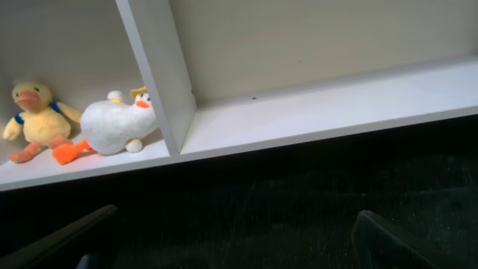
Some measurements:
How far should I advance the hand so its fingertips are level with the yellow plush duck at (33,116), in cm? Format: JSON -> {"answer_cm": 28.2}
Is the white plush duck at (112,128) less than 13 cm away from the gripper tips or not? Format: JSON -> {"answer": false}
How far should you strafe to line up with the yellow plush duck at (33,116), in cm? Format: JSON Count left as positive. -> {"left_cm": 33.5}
